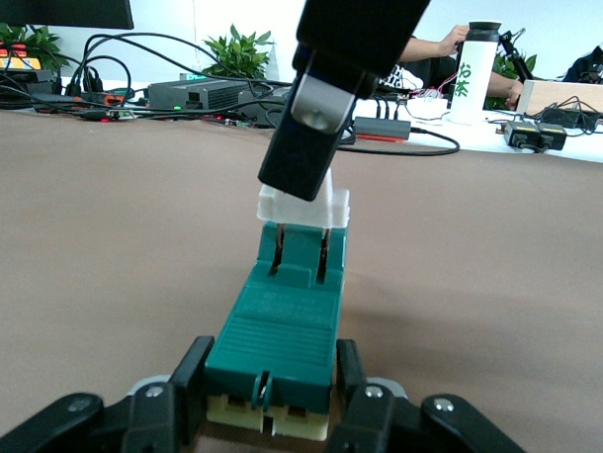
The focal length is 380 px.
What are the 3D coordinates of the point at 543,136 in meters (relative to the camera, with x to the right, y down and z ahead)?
(0.424, -0.157, 0.661)

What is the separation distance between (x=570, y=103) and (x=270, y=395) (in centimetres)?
117.9

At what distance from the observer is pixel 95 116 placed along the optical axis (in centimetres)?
64.1

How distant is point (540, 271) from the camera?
25.7 centimetres

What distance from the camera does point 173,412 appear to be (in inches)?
4.08

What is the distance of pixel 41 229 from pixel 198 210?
0.11 m

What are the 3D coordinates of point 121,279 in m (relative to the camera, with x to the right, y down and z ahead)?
(-0.106, 0.031, 0.226)

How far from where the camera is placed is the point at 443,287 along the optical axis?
0.23 meters

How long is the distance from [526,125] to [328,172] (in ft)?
2.30

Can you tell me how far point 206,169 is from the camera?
1.400ft

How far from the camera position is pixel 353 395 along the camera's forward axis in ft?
0.38

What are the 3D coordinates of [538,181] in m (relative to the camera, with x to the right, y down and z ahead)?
(0.283, -0.054, 0.450)

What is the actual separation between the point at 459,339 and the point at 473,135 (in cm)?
67.7

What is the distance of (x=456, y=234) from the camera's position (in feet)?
0.99

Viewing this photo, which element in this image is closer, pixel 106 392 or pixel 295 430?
pixel 295 430

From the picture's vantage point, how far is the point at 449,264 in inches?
10.21

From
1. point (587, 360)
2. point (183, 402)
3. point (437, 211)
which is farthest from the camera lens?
point (437, 211)

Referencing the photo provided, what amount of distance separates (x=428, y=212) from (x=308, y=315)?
226 millimetres

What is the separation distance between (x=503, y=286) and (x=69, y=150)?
0.49m

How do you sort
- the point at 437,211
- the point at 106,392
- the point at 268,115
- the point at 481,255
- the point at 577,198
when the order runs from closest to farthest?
the point at 106,392, the point at 481,255, the point at 437,211, the point at 577,198, the point at 268,115

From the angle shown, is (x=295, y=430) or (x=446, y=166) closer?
(x=295, y=430)

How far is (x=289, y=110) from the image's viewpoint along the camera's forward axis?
0.450 feet
